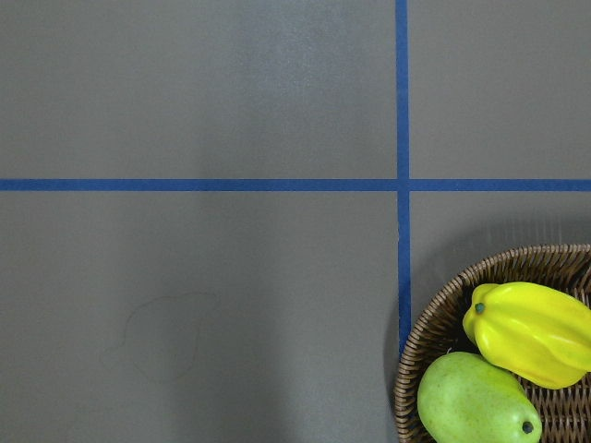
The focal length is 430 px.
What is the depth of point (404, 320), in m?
0.348
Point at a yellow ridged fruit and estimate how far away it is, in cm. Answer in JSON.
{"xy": [532, 332], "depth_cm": 28.3}
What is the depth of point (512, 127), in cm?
35.7
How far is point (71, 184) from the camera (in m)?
0.356
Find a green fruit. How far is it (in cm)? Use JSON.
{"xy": [476, 401], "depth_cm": 27.8}
